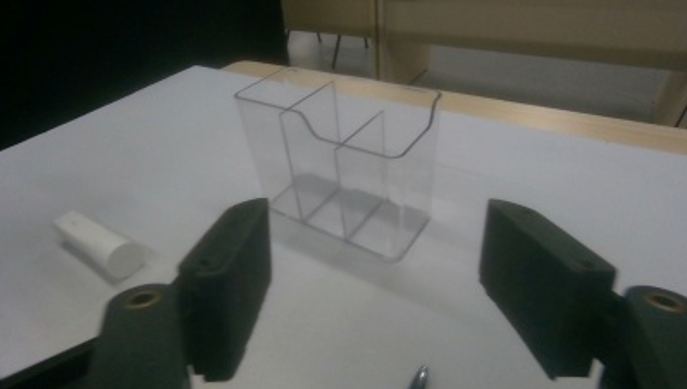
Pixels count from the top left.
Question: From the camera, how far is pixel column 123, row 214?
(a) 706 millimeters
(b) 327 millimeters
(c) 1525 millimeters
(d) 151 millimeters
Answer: b

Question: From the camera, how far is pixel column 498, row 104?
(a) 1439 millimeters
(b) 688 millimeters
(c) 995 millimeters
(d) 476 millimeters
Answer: d

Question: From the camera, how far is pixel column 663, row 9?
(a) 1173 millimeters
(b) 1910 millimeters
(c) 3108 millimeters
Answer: a

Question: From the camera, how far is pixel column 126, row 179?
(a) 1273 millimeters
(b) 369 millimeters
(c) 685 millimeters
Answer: b

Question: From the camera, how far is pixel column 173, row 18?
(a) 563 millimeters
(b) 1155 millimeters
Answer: b

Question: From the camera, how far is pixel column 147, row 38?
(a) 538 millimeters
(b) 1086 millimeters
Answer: b

